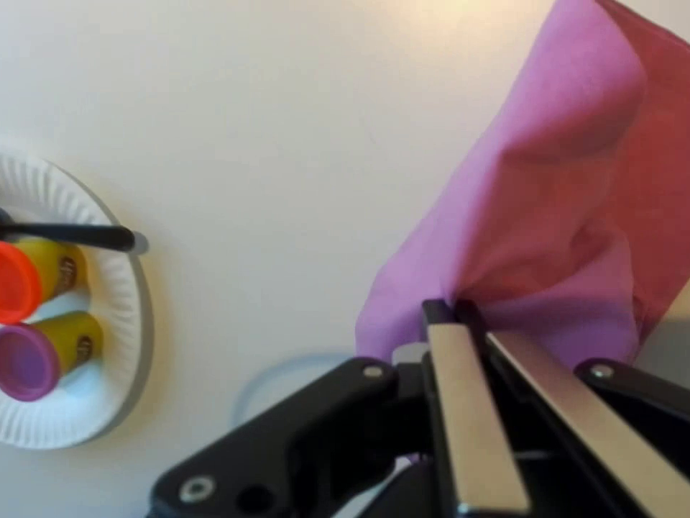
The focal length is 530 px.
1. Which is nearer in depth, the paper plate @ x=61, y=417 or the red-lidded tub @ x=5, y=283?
The red-lidded tub
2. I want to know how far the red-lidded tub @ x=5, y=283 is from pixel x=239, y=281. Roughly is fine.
~0.14 metres
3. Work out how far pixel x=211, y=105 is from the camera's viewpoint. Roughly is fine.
~0.32 metres
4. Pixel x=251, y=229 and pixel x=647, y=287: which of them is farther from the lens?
Pixel x=251, y=229
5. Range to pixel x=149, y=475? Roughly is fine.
~0.41 metres
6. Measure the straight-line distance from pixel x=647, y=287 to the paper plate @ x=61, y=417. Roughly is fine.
~0.40 metres
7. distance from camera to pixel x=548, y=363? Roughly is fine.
~0.12 metres
